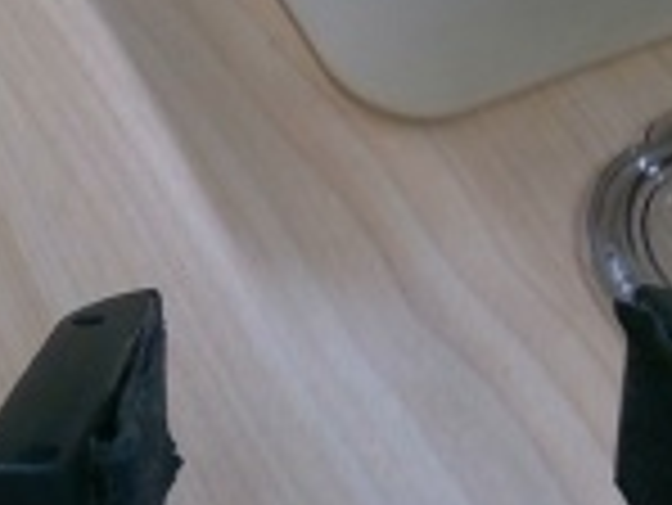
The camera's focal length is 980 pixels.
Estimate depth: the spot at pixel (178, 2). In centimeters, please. 22.8 centimeters.
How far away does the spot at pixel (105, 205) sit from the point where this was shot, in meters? 0.200 meters.
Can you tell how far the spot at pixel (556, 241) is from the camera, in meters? 0.227 meters.
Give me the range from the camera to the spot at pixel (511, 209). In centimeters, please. 22.8 centimeters.
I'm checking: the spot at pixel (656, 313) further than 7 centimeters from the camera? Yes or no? Yes.
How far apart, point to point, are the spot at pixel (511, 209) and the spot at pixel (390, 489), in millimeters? 74 millimeters.
